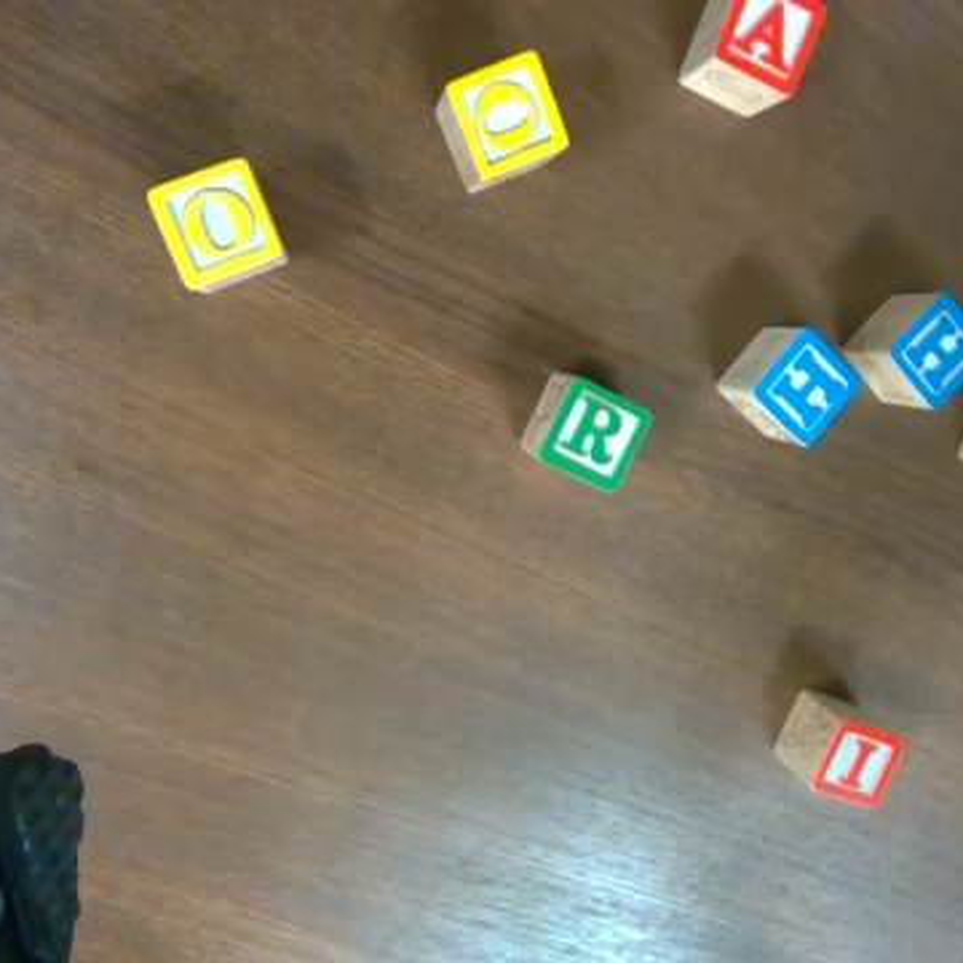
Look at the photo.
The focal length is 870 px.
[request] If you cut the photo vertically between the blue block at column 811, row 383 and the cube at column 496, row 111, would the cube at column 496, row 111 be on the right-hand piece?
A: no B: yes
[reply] A
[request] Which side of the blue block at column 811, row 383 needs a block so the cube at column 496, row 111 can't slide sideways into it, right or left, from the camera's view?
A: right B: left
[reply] B
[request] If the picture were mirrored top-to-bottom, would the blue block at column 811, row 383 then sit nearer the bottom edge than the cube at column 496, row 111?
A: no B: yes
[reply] A
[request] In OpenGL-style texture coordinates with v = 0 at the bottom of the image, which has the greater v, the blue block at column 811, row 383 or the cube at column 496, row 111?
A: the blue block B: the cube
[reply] B
